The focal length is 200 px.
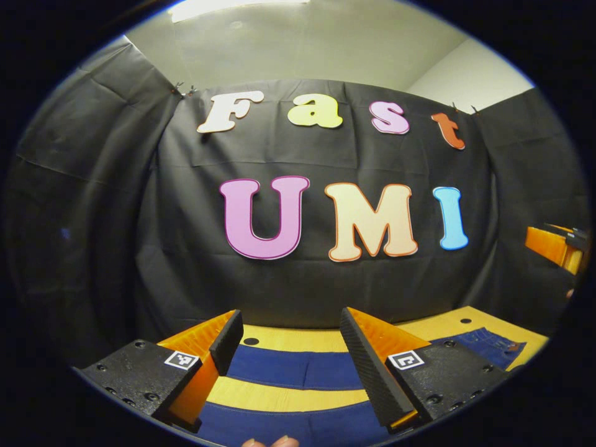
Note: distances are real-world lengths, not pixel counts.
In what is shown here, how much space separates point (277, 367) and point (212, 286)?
0.45 metres

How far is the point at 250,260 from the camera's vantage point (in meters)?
0.70

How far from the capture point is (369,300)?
706mm

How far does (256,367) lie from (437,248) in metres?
0.85

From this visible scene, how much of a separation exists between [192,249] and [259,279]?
30.0 cm

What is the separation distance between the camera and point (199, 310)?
71.7 centimetres

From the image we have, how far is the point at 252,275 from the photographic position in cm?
70.7

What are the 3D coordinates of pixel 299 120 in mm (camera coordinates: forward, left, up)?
(714, -9, 481)

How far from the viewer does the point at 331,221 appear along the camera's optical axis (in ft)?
2.31

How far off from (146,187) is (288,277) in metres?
0.77

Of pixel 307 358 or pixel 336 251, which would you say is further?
pixel 336 251

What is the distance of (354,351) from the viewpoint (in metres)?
0.10

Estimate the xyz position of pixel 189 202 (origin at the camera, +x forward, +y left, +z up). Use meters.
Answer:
(0.688, 0.420, 0.094)

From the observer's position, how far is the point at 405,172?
70.7cm

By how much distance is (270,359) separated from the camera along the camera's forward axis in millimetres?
463

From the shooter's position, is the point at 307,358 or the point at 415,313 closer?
the point at 307,358

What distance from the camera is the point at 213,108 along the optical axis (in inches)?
27.82

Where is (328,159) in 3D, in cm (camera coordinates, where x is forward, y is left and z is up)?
(70.6, -11.6, 27.4)

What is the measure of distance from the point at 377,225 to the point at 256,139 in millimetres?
596

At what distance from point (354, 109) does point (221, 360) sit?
97.5cm

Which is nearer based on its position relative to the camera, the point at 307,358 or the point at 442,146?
the point at 307,358
